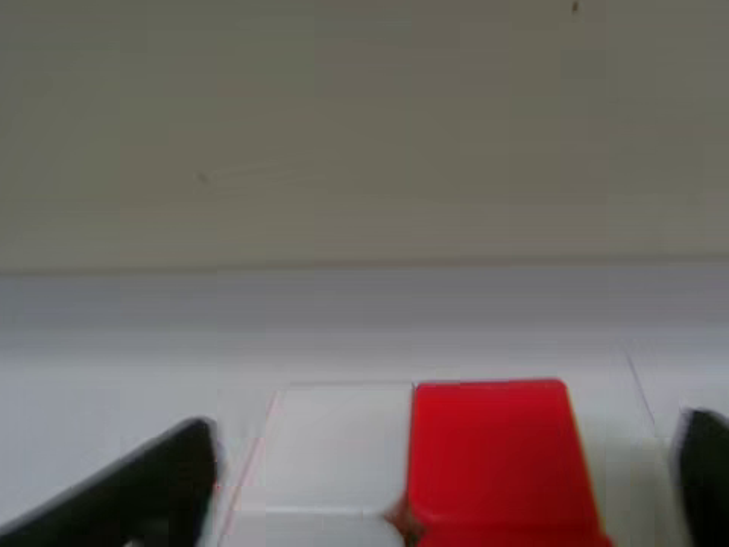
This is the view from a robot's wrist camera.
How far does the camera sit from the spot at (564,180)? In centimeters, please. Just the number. 18.7
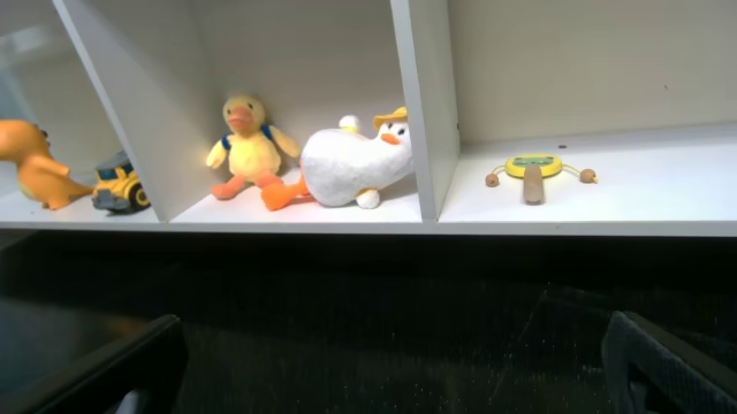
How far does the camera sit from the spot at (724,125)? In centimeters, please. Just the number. 37.8
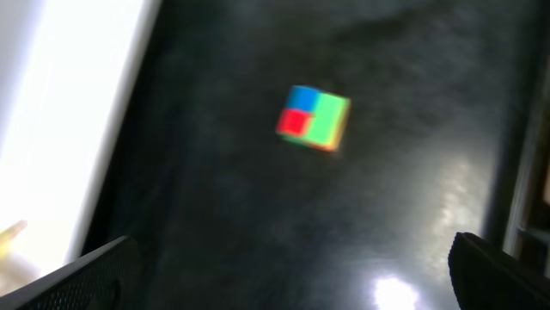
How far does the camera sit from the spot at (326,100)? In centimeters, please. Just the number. 27.4
